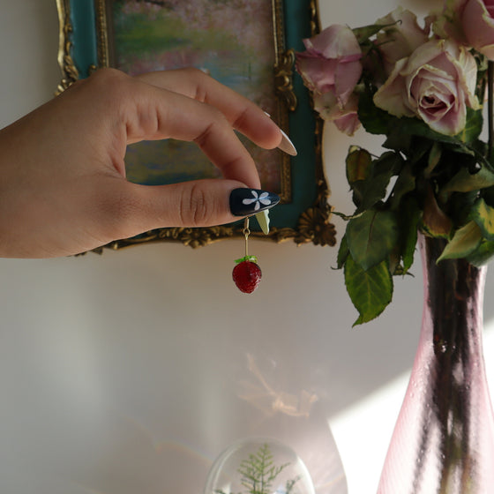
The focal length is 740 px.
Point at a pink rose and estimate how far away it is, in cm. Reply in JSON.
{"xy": [432, 86], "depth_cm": 37.4}
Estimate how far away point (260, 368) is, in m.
0.552
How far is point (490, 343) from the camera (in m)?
0.533
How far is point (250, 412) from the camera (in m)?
0.554
